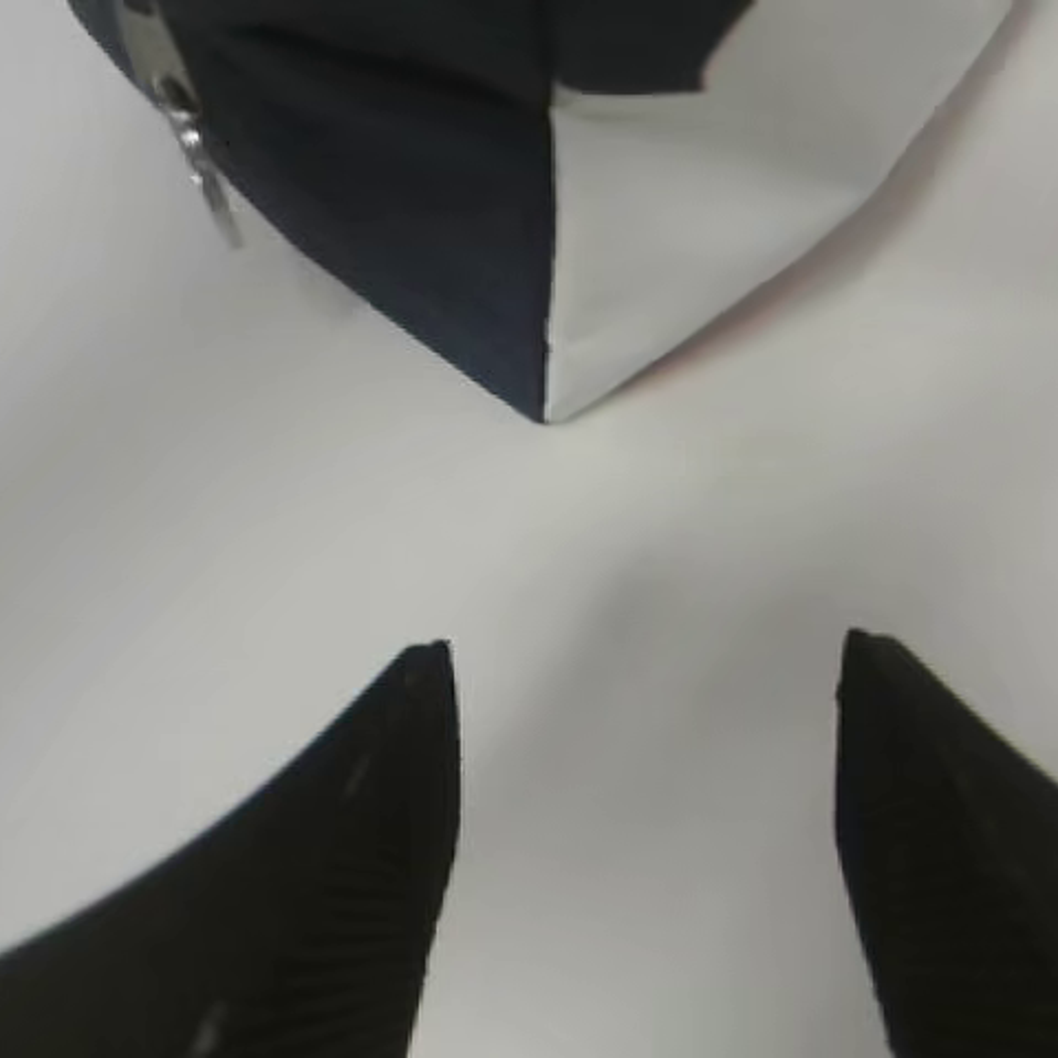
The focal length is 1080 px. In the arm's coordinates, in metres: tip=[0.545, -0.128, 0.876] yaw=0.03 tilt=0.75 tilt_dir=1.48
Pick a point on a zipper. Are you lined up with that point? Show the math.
Zipper: pixel (159, 71)
Going straight down, the gripper lands at: (584, 771)
Error right in the image ≈ -0.068 m
Error up in the image ≈ 0.096 m
Image right, in the arm's axes = (cos(yaw), sin(yaw)) = (cos(0.03), sin(0.03)) = (1.000, 0.030)
Image up, in the arm's axes = (-sin(yaw), cos(yaw)) = (-0.030, 1.000)
Move = error right × image right + error up × image up = -0.068 × (1.000, 0.030) + 0.096 × (-0.030, 1.000) = (-0.071, 0.094) m
New position = tip + move = (0.545, -0.128) + (-0.071, 0.094) = (0.474, -0.034) m
Distance to move = √((-0.071)² + 0.094²) = 0.118 m
Lined up (within 0.02 m)? 0.118 ≥ 0.02, so no
